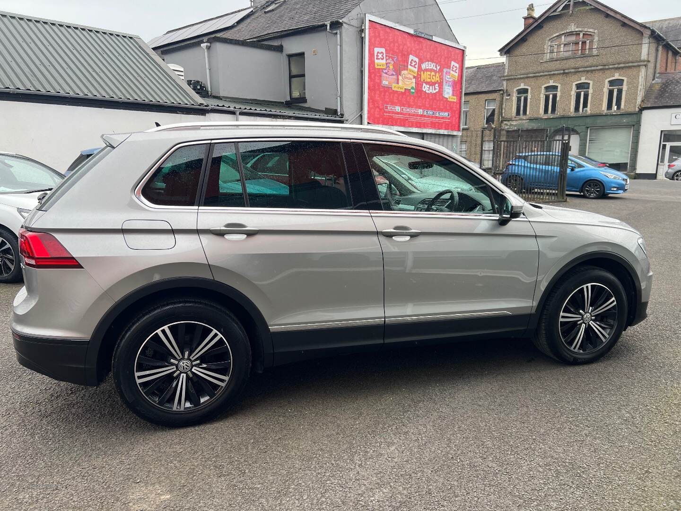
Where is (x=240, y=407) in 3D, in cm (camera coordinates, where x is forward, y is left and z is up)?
(332, 67, -102)

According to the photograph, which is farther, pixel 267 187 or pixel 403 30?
pixel 403 30

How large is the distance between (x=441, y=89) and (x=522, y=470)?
21859 millimetres

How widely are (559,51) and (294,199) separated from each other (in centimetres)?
3748

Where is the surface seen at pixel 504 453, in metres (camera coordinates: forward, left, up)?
(2.76, -0.92, -1.11)

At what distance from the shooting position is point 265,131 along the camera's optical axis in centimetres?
324

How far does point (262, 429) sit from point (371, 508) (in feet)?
3.13

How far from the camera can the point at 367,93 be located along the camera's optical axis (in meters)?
19.2

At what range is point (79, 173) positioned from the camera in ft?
9.86

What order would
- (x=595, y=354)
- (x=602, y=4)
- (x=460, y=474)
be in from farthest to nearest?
(x=602, y=4), (x=595, y=354), (x=460, y=474)

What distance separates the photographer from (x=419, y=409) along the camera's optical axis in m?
3.26

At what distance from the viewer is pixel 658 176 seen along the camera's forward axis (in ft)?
106

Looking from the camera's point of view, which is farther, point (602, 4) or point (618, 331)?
point (602, 4)

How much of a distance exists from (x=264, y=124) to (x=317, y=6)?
63.3 feet

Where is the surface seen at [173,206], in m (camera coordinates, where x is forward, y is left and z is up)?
(2.96, 1.00, 0.29)

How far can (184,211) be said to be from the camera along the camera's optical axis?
2957mm

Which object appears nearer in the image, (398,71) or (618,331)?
(618,331)

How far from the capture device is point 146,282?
9.35 ft

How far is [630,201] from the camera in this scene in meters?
16.6

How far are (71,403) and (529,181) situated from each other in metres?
15.0

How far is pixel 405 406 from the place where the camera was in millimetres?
3303

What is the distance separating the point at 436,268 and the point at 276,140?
4.50 feet

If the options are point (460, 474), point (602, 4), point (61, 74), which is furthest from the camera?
point (602, 4)
